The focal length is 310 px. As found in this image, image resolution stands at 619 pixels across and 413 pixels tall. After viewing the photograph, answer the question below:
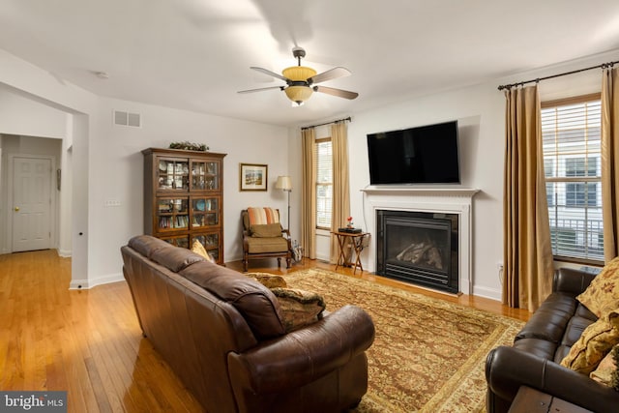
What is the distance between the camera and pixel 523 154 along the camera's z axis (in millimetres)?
3518

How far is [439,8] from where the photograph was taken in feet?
7.58

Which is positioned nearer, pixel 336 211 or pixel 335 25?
pixel 335 25

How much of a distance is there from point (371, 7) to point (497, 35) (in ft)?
4.08

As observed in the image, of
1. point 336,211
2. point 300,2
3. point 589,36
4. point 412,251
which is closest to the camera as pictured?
point 300,2

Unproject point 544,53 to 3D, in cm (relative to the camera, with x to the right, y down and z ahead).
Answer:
(230, -150, 309)

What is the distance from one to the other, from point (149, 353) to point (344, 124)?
4281 millimetres

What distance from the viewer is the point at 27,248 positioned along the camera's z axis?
675 cm

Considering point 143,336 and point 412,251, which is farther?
point 412,251

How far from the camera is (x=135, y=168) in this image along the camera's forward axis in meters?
4.81

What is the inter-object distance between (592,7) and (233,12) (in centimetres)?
264

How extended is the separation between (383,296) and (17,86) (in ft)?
15.0

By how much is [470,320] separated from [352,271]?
218 centimetres

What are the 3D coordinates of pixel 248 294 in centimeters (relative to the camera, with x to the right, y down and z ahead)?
(-27, 39, 140)

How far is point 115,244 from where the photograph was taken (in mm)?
4668

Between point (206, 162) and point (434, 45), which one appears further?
point (206, 162)

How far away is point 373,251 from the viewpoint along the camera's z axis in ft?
16.7

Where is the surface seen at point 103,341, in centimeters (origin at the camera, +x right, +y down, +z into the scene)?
(-179, 118, 275)

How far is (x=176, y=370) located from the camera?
2209 millimetres

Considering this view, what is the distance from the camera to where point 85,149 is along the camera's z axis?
4.32m

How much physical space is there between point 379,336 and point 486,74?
315cm

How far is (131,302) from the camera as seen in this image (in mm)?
3746

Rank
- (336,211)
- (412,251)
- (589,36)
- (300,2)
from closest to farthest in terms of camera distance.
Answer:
(300,2), (589,36), (412,251), (336,211)
